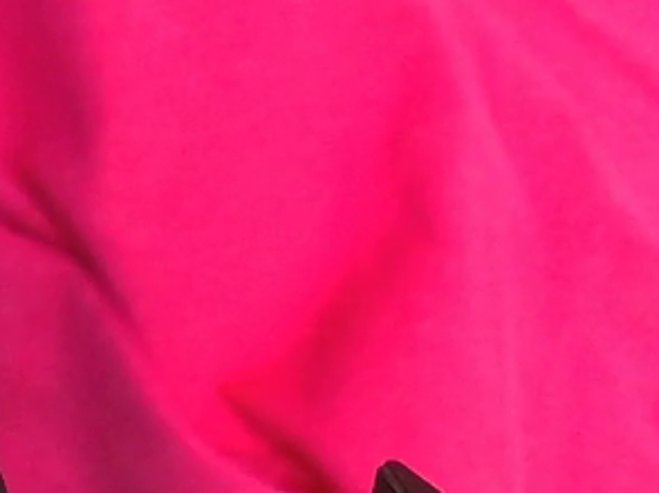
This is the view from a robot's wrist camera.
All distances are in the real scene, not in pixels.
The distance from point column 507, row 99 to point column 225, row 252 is 124 mm.
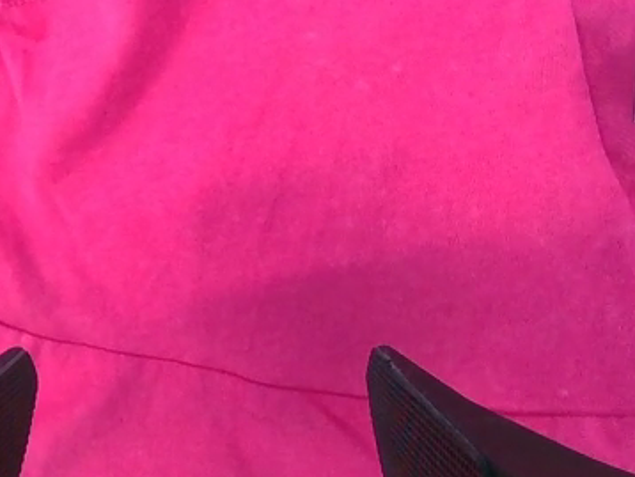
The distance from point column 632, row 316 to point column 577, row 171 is 39 mm.
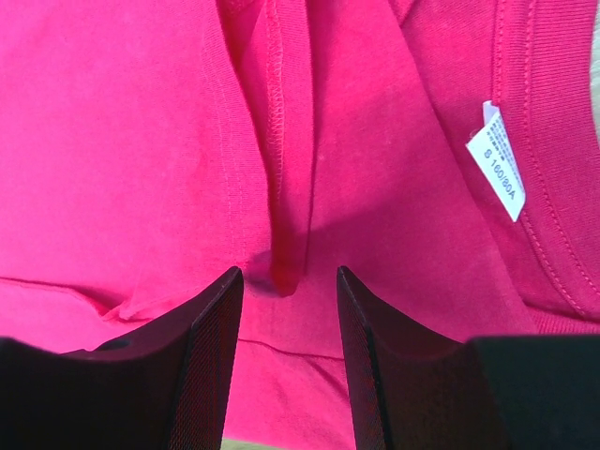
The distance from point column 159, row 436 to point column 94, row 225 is 178 mm.
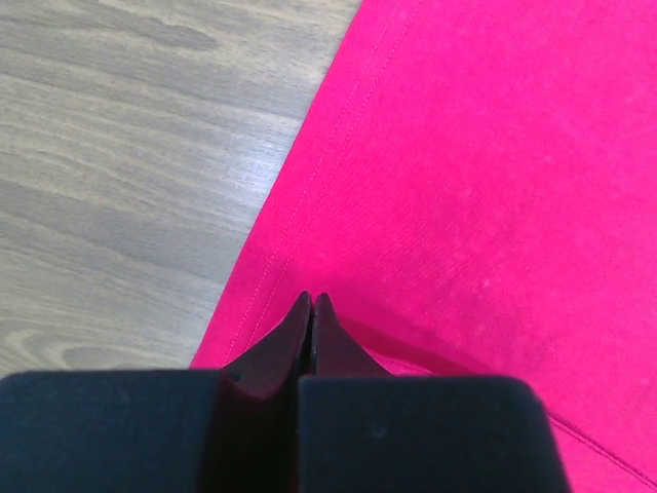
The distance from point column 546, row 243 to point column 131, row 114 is 194 mm.
